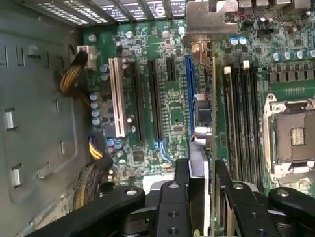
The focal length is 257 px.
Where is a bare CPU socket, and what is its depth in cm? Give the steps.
Position in the image: (298, 134)
Opposite edges: (295, 100), (300, 173)
Size in the image = √((300 − 295)² + (173 − 100)²) = 73 px
True size ≈ 8.1 cm
Depth = focal length × true size ÷ size in the image = 257 × 8.1 ÷ 73 = 28.5 cm
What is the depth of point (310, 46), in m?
0.284
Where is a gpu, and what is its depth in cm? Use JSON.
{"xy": [202, 123], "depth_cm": 14.6}
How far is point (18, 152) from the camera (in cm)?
17.4
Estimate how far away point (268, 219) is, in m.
0.079
